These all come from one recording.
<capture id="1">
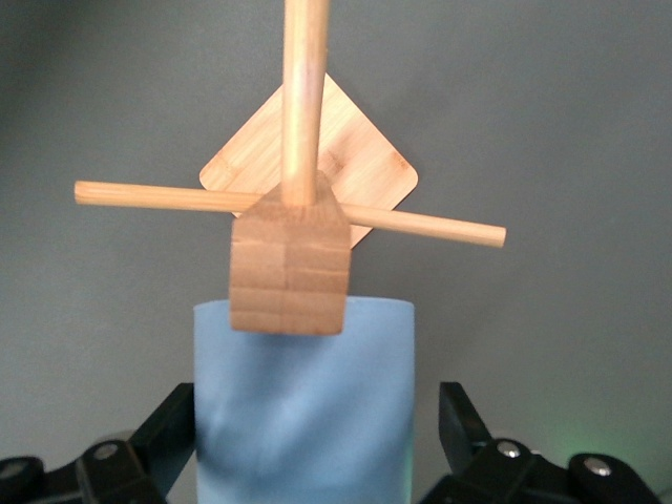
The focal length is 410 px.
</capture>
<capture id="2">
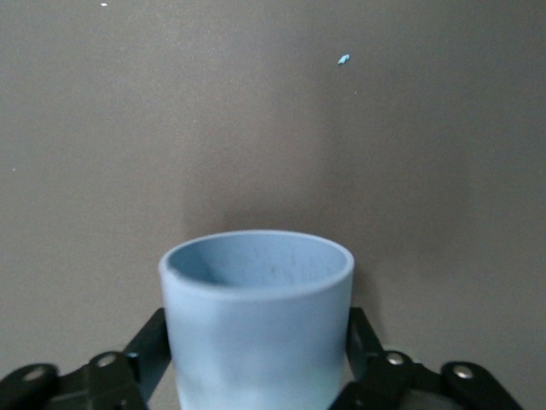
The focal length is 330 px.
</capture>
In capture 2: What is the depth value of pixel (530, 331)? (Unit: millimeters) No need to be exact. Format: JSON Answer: {"answer_mm": 174}
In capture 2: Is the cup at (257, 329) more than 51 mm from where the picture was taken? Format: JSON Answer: {"answer": true}
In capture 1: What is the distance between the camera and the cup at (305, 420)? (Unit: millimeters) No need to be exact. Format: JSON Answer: {"answer_mm": 123}
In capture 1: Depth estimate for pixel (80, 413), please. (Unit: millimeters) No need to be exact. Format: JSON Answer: {"answer_mm": 461}
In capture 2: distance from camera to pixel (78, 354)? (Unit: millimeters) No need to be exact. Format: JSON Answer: {"answer_mm": 188}
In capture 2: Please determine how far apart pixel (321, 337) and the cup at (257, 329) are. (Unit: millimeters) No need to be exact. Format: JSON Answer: {"answer_mm": 25}
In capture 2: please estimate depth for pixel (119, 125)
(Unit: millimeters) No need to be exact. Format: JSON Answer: {"answer_mm": 196}
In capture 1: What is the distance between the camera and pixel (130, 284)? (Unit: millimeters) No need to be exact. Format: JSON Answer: {"answer_mm": 431}
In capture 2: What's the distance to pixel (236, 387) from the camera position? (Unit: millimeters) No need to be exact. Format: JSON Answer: {"answer_mm": 111}
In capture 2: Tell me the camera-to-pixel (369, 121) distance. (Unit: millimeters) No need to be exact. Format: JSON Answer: {"answer_mm": 187}
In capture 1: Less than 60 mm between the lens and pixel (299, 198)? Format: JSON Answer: {"answer": false}
